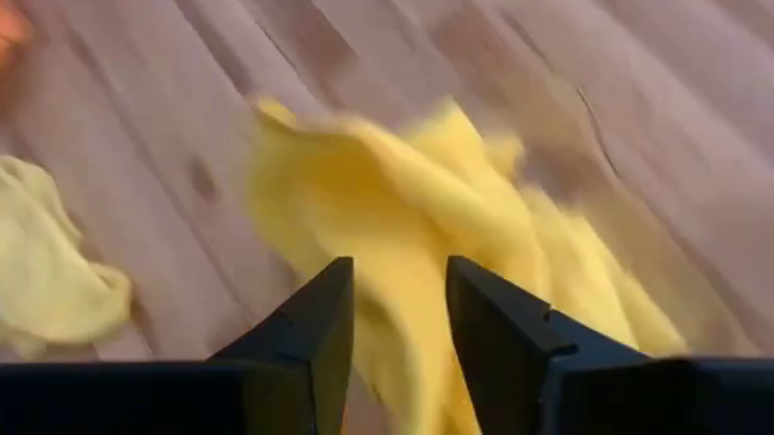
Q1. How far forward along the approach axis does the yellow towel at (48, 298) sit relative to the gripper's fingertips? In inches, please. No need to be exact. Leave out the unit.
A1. 7

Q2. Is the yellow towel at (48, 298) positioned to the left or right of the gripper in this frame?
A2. left

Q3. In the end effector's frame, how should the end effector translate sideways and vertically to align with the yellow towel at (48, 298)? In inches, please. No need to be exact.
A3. 10 left, 5 down

